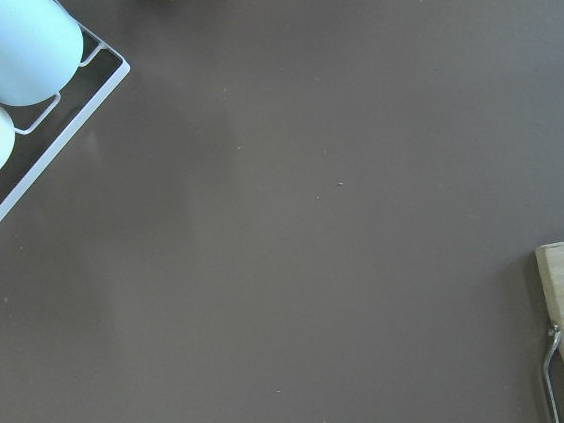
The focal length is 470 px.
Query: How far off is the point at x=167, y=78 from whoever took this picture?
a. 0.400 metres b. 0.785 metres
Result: a.
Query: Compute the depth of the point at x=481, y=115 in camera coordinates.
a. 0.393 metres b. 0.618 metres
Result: a.
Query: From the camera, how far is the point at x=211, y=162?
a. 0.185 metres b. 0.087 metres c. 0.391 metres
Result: c.
